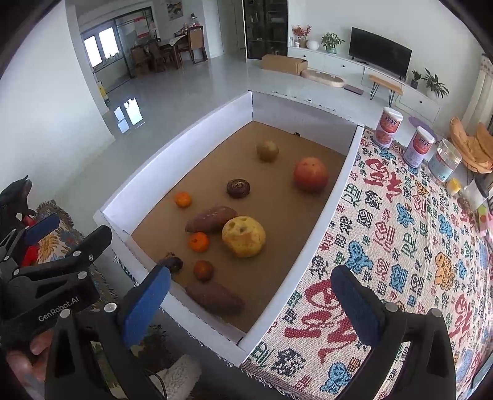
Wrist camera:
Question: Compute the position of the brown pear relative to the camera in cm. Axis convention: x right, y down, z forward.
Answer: (3.8, -12.5, 37.7)

